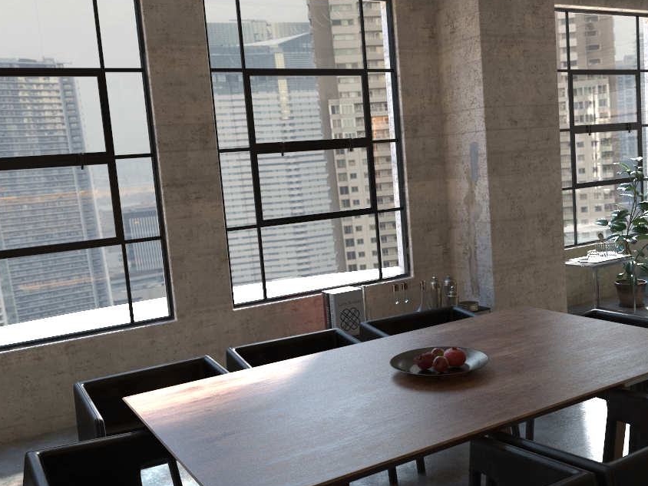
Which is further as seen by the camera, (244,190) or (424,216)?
(424,216)

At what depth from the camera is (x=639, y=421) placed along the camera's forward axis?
2639mm

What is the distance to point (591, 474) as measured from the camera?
6.45 feet

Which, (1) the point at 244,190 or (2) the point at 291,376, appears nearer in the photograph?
(2) the point at 291,376

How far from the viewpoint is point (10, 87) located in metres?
4.67

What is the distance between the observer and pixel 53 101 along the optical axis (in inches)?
189

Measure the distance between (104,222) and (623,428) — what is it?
3682 millimetres

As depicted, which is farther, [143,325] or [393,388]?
[143,325]

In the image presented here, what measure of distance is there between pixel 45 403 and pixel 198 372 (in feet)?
5.89

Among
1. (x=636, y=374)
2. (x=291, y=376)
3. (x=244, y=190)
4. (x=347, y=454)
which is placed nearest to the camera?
(x=347, y=454)

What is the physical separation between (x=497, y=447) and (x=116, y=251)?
11.6 ft

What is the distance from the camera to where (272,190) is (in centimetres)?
564

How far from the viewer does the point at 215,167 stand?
5316mm

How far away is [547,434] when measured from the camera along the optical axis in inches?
159

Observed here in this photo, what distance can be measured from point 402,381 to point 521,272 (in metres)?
3.61

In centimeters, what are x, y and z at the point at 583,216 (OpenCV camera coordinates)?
(286, -29, 745)

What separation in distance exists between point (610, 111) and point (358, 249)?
361 centimetres

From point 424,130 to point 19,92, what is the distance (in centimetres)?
338

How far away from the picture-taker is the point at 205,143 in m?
5.26

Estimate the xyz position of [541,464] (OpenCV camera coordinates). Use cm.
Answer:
(68, 70, 211)

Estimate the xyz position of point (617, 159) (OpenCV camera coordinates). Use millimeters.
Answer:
(3338, -951, 7674)

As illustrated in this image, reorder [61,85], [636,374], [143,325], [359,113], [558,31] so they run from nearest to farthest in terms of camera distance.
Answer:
1. [636,374]
2. [61,85]
3. [143,325]
4. [359,113]
5. [558,31]

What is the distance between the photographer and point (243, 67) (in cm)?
545
